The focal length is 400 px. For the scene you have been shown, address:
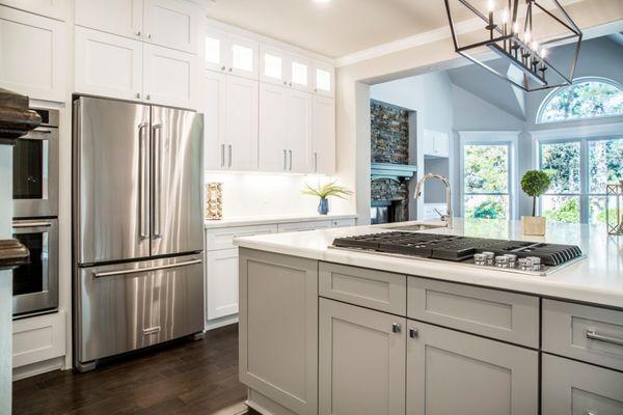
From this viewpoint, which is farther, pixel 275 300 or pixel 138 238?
pixel 138 238

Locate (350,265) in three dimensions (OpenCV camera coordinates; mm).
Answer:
(162, 240, 1684)

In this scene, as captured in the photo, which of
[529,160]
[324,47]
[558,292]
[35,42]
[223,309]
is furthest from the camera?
[529,160]

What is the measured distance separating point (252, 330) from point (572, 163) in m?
7.19

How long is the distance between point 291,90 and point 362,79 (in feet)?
2.98

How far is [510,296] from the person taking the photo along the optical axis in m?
1.24

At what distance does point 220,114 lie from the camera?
383cm

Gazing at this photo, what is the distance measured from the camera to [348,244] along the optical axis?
1805 mm

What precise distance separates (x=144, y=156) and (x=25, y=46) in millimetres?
942

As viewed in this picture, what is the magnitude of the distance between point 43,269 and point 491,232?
2.85 m

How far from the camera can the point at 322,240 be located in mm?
2133

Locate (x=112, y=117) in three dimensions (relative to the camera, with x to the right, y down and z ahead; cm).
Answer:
(-135, -61, 275)

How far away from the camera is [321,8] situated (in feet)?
11.8

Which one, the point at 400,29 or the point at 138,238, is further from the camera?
the point at 400,29

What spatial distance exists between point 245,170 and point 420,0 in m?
2.19

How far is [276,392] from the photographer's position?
2.00 meters

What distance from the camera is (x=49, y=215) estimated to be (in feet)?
8.50

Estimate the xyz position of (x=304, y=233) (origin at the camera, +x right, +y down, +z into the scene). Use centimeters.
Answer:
(-4, 16, 242)

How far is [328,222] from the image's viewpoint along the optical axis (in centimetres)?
454

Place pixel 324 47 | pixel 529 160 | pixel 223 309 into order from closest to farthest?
pixel 223 309, pixel 324 47, pixel 529 160

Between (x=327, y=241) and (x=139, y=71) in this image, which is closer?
(x=327, y=241)

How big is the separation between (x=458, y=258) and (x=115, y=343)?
2.40 metres

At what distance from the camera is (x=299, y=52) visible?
4.55 m
